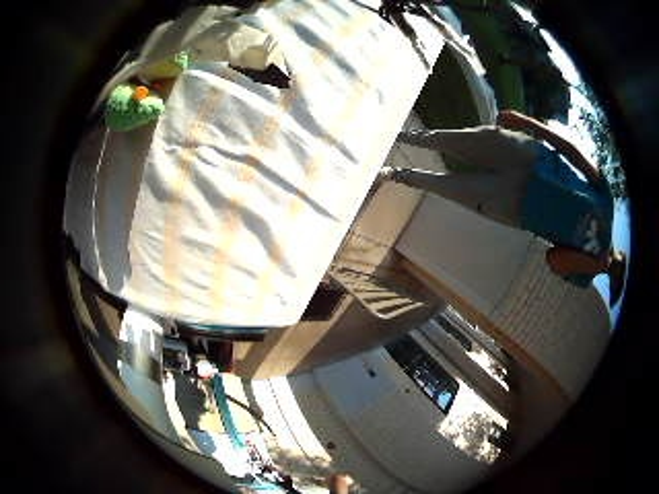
(1) How far does the camera sit from the spot at pixel 332,367, in mm? Digits only.
Solution: 2476
(2) How far does the camera sit from the spot at pixel 353,108, in mm? Digits only.
Solution: 157
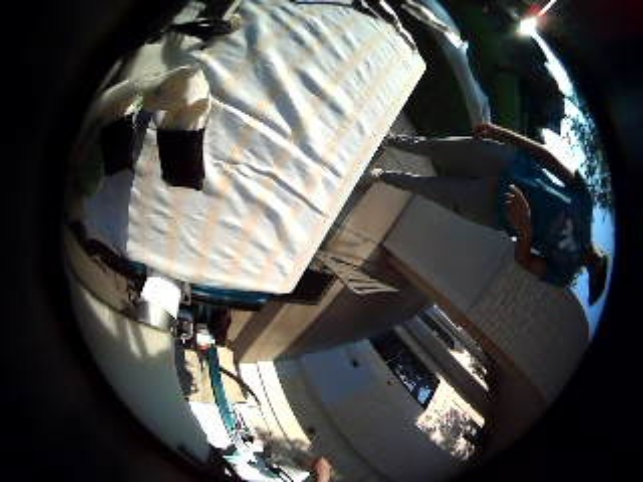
(3) How far does the camera sit from the spot at pixel 230,318, in mm? Digits only.
Solution: 528
(4) How far does the camera sit from the spot at pixel 386,276, in mm? Digits only.
Solution: 2193
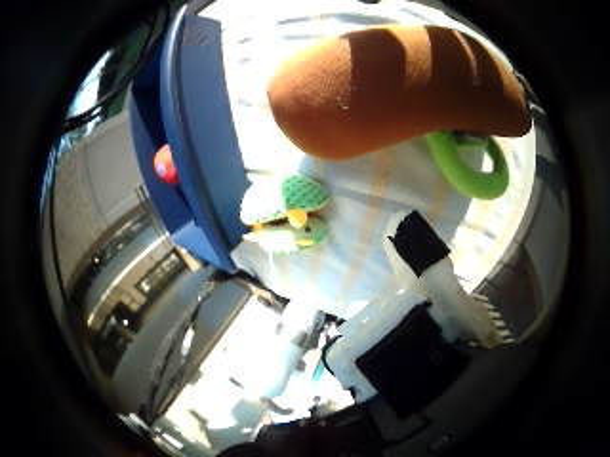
(5) How far does the camera sit from the spot at pixel 359,254, in mm? Digits only.
Solution: 181
(6) How far does the camera sit from the spot at pixel 233,256, in mm? Digits only.
Solution: 364
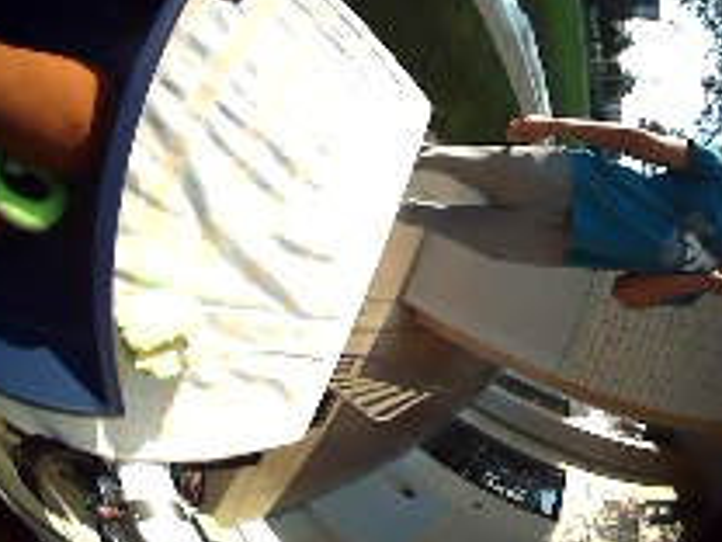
(7) How far does the camera sit from the spot at pixel 196,22, in mm? Digits only.
Solution: 139
(8) How far does the camera sit from the spot at pixel 532,283, in mm? Digits only.
Solution: 1425
